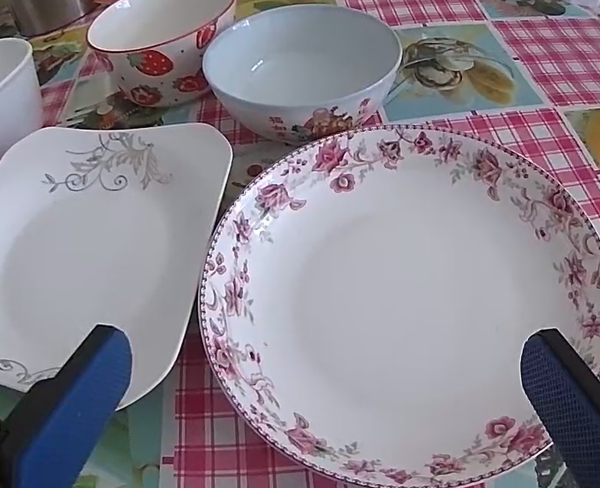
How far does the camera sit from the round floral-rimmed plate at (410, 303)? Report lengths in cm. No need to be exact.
21 cm
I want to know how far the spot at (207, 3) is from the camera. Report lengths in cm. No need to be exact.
32 cm
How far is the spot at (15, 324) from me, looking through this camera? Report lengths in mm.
217 mm
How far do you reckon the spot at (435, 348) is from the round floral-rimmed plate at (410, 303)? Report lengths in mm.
25 mm
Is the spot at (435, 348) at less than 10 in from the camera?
yes
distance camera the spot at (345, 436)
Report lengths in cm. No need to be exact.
17 cm
